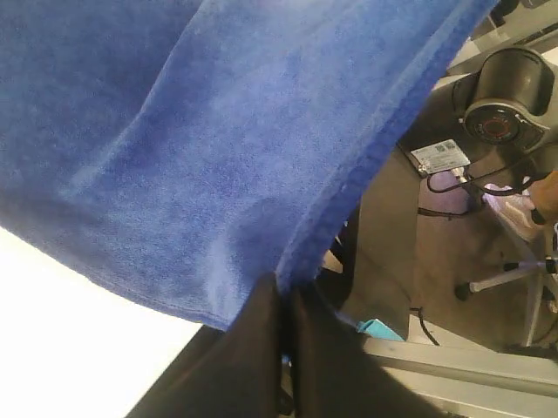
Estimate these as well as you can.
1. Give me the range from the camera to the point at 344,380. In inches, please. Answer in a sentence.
Along the camera's viewing axis, the point at 344,380 is 3 in out.
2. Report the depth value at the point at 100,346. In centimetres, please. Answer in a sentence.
The depth of the point at 100,346 is 33 cm.
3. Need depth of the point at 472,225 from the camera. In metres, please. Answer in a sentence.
The point at 472,225 sits 1.67 m from the camera.
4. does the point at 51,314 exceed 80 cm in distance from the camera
no
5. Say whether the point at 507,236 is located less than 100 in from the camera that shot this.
yes
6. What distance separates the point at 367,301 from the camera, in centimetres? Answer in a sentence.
The point at 367,301 lies at roughly 50 cm from the camera.
